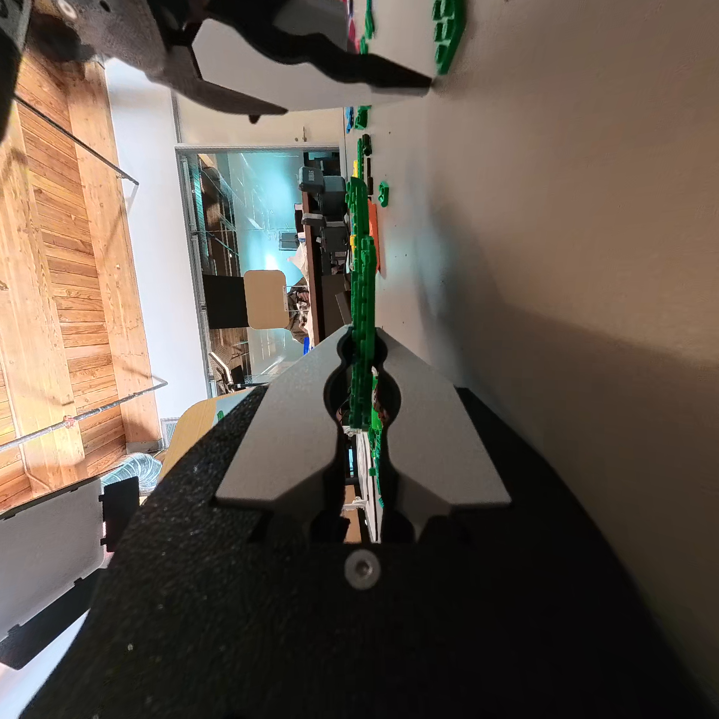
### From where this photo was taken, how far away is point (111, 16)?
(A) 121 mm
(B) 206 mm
(A)

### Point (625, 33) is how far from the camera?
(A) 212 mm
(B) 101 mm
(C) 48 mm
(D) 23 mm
(C)

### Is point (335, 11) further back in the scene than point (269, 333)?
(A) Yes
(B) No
(B)

